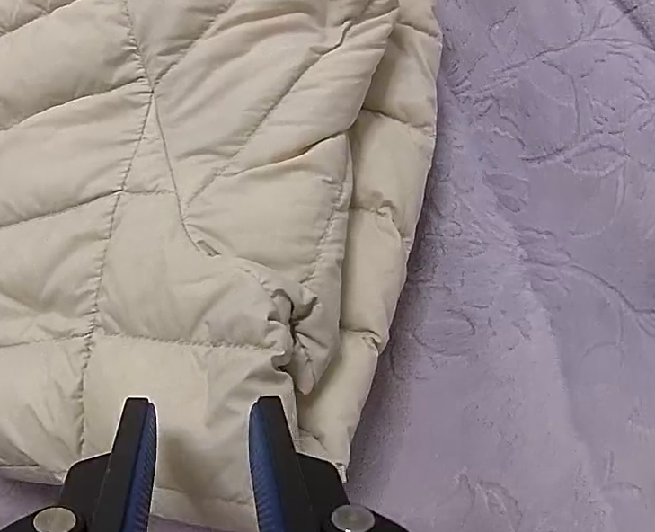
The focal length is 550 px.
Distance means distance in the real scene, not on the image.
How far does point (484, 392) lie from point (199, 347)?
11.0 cm

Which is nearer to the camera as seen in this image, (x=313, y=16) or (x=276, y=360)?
(x=276, y=360)

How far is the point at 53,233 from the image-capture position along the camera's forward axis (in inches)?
6.43

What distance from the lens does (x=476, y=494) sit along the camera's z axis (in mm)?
192

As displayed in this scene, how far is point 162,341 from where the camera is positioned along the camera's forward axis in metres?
0.151

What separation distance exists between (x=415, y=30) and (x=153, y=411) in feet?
0.576

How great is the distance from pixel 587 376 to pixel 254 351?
0.129 m

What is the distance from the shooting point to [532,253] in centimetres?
20.3

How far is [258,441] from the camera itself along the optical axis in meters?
0.101

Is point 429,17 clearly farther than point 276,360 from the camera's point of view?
Yes

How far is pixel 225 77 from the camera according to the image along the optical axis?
173mm

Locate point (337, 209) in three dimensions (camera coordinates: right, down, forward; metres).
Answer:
(0.003, -0.017, 0.171)

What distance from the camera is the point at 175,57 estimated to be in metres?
0.174

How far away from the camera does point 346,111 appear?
0.583 ft

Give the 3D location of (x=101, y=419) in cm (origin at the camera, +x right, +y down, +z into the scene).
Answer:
(-6.3, 4.4, 14.4)

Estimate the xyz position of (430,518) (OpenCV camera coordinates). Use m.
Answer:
(0.043, 0.095, 0.194)

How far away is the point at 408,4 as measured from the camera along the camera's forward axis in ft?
0.687

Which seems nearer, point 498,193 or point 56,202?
point 56,202

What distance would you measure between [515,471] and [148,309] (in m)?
0.144

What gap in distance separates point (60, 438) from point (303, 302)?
0.084 meters

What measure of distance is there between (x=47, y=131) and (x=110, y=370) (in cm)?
8.9
